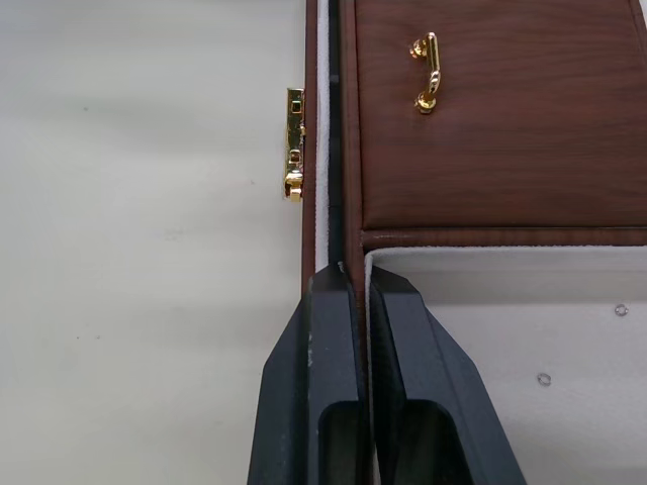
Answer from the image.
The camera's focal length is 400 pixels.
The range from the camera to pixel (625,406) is 0.10 metres.
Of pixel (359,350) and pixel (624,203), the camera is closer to pixel (359,350).
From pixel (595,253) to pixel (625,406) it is 0.04 metres.
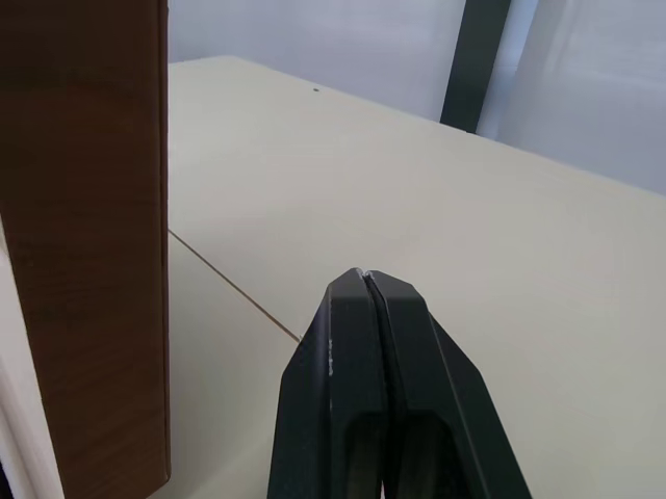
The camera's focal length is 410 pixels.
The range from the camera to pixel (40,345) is 0.08 metres.
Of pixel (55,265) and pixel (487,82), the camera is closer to pixel (55,265).
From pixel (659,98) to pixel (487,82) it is 0.23 metres.
